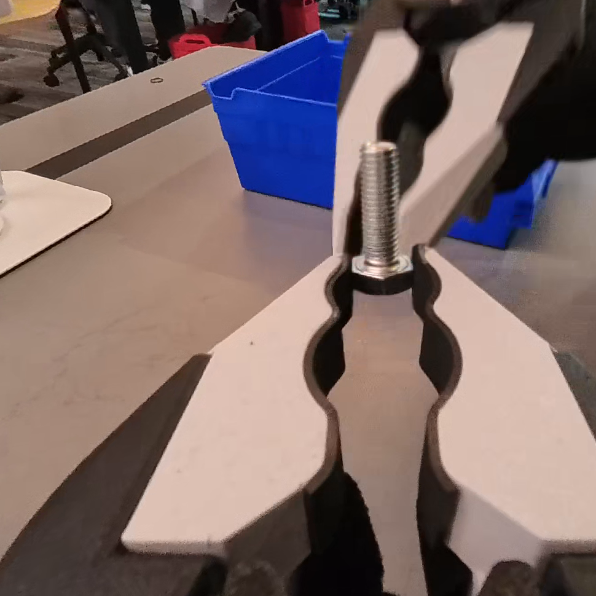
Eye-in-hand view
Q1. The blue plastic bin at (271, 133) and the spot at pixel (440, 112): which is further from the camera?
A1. It's the blue plastic bin at (271, 133).

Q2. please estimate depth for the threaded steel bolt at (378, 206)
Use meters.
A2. The depth is 0.120 m.

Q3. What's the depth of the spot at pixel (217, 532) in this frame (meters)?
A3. The camera is 0.066 m from the spot at pixel (217, 532).

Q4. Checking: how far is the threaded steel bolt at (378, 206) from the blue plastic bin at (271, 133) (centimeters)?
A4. Approximately 34.6 cm.

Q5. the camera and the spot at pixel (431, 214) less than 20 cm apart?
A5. yes

